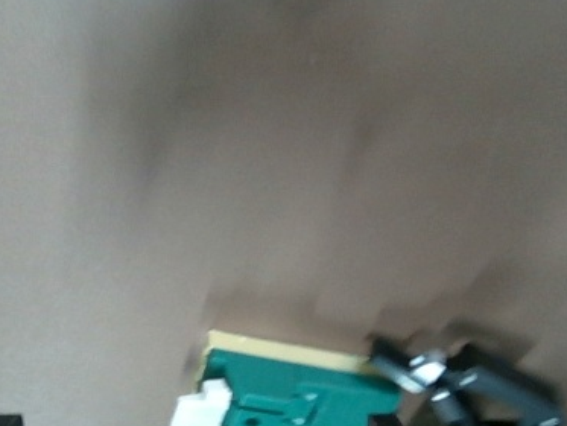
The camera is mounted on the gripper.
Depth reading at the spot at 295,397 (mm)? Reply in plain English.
The spot at 295,397 sits about 334 mm away.

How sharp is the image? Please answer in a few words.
Somewhat blurry and soft

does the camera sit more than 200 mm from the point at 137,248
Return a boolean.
true

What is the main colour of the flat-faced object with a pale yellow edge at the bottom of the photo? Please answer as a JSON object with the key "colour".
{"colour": "green"}

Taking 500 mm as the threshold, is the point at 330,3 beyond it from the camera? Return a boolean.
false

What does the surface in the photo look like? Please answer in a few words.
Plain, greyish-brown surface

